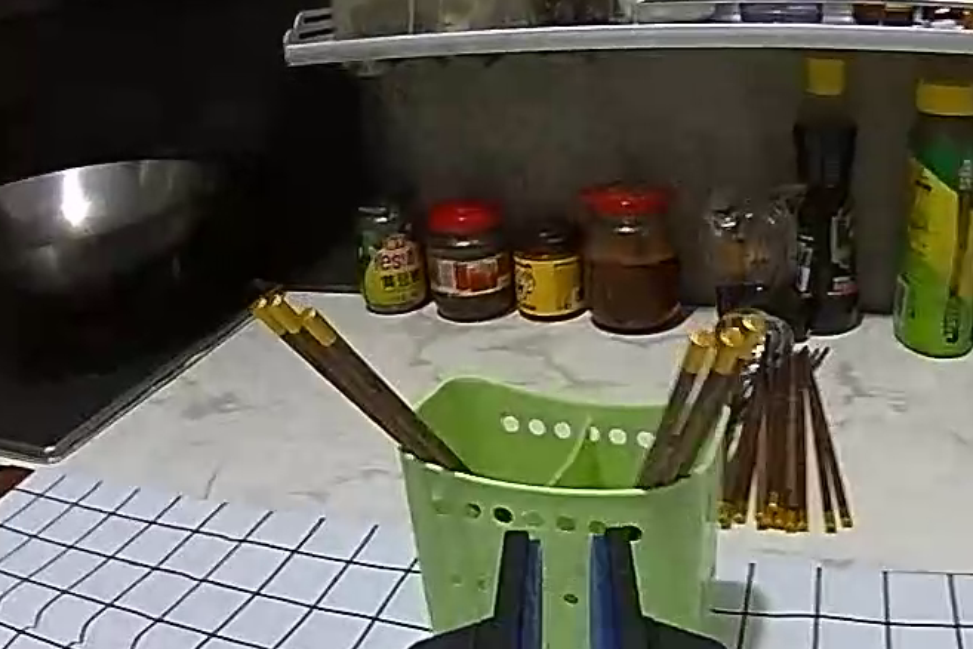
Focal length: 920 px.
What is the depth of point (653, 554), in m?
0.378
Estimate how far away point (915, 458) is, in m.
0.620
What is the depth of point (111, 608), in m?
0.483
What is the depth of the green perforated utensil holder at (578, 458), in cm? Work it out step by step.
Actual span: about 13.5 cm
Edges: (413, 516), (713, 544)
Span in the image = sqrt((713 - 413)^2 + (544 - 516)^2) = 301 px
Depth = focal length * actual span / span in the image = 920 * 13.5 / 301 = 41.3 cm
